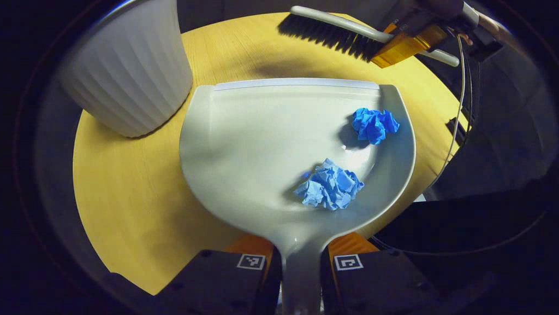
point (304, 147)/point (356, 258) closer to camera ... point (356, 258)
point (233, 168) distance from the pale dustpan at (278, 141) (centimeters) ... 4.7
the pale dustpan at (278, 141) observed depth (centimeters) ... 15.3
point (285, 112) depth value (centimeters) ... 15.4
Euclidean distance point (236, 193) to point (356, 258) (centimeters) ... 10.8
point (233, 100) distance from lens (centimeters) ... 15.8
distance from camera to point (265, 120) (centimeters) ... 15.5
